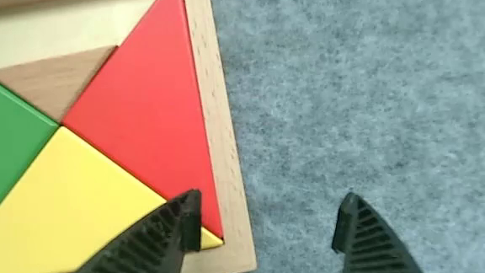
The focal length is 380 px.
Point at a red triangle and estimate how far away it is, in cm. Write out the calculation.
Location: (137, 111)
Endpoints: (69, 128), (200, 106)
Size in pixels = √((200 − 69)² + (128 − 106)²) = 133 px
True size ≈ 4.7 cm
Depth = focal length × true size ÷ size in pixels = 380 × 4.7 ÷ 133 = 13.4 cm
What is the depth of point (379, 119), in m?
0.143
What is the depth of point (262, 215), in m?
0.138
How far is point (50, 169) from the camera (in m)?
0.131
